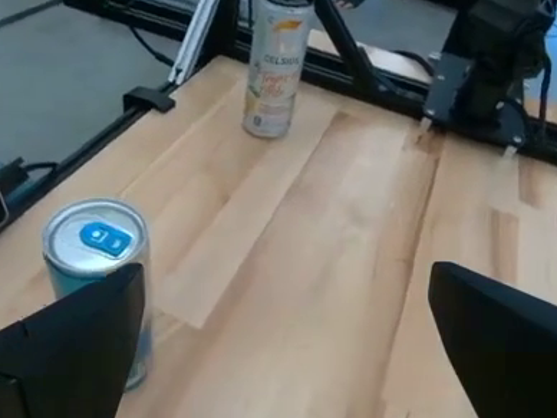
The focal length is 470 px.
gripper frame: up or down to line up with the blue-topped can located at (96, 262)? down
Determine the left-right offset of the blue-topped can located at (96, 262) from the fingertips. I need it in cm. 8.7 cm left
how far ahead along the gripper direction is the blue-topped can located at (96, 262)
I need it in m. 0.109 m
